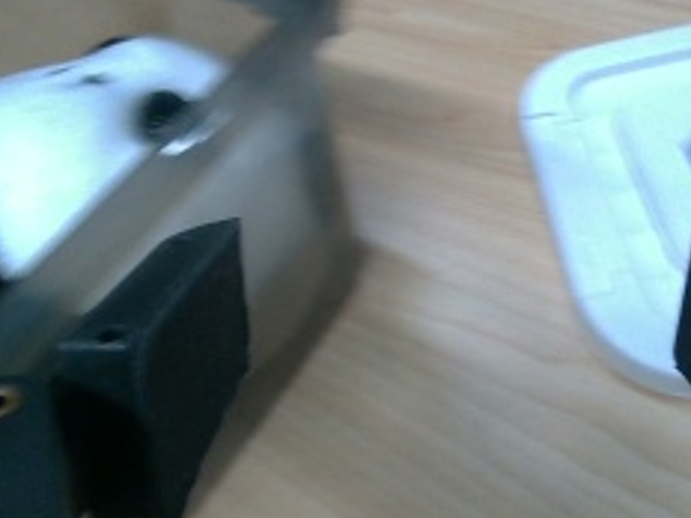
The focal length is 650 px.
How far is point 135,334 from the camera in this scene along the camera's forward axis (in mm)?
70

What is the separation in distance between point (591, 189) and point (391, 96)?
0.372 ft

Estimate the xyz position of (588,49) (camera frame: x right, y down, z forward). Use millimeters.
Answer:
(112, -97, 286)

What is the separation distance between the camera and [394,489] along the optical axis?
0.701 ft

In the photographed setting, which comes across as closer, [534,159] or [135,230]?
[135,230]

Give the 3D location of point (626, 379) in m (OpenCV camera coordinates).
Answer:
(0.096, 0.041, 0.214)

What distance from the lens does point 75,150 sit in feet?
0.59

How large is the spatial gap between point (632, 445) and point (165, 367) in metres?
0.18

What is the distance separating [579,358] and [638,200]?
68 mm

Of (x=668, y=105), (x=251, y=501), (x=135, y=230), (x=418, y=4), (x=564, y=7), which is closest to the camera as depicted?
(x=135, y=230)

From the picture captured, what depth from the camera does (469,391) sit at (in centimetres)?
22.5

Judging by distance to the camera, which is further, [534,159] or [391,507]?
[534,159]

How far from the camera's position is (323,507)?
217 mm

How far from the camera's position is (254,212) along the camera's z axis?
7.16 inches

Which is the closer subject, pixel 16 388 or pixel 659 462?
pixel 16 388

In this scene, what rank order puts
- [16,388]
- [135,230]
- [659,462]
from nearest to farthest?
[16,388]
[135,230]
[659,462]

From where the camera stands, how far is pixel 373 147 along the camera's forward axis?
0.30m

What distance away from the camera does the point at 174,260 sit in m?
0.09

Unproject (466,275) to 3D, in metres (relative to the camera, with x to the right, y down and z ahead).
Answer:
(0.048, 0.006, 0.252)

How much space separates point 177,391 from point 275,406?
169mm

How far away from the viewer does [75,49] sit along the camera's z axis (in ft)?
0.84

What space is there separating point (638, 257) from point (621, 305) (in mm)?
22

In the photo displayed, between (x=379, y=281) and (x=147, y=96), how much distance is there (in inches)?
4.41
